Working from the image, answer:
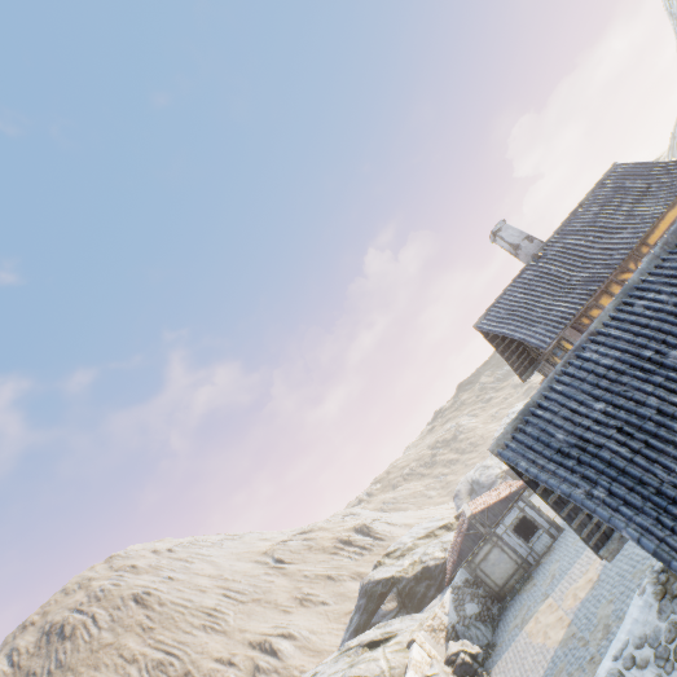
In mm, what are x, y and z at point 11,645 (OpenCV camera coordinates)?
(-54345, 51243, 70385)

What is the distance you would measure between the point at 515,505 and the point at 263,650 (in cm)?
4017

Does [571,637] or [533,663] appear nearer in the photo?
[571,637]

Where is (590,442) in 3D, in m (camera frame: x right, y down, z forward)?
(3.86, 1.59, 6.12)

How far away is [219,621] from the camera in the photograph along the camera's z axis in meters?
56.7

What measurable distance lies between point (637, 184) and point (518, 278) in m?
6.12

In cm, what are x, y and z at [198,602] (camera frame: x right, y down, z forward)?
(-2085, 3980, 6238)

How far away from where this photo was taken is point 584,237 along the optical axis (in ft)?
56.3

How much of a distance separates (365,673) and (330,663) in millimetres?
6254

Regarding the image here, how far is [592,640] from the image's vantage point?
13.4 meters

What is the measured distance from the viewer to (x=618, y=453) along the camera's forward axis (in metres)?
5.74

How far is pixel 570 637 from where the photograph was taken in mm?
14762

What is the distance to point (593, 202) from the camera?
59.5 ft

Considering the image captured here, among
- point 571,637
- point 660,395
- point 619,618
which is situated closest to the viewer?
point 660,395

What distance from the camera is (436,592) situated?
3407 cm

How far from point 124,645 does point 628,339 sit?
74767 mm

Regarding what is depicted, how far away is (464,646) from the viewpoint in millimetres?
20560

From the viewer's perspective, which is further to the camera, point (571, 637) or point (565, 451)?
point (571, 637)

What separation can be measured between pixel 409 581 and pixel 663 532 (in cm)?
3594

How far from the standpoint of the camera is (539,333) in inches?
601

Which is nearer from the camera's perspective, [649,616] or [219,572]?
[649,616]

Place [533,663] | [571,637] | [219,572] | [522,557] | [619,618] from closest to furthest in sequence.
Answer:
[619,618], [571,637], [533,663], [522,557], [219,572]

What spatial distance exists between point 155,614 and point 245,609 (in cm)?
1469
